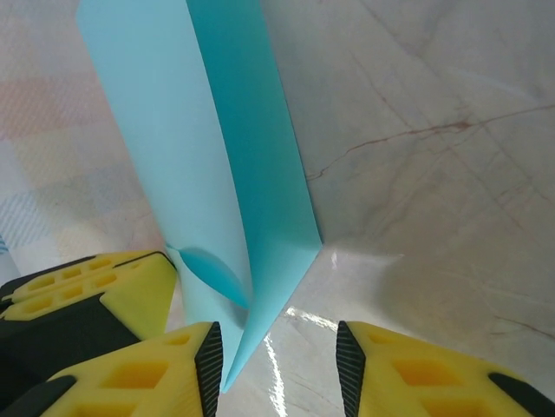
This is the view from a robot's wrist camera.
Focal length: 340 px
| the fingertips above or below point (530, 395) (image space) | above |
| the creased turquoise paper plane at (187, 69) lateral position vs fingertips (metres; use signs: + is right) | -0.03 |
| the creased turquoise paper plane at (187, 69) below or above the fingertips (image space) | above |
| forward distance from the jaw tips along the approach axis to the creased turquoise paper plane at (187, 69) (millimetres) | 43 |
